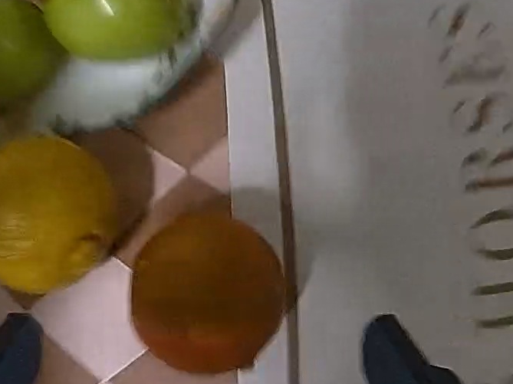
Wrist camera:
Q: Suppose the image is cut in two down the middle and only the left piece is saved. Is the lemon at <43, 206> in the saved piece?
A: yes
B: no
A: A
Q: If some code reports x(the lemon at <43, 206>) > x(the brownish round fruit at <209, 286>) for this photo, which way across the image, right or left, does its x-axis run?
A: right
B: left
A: B
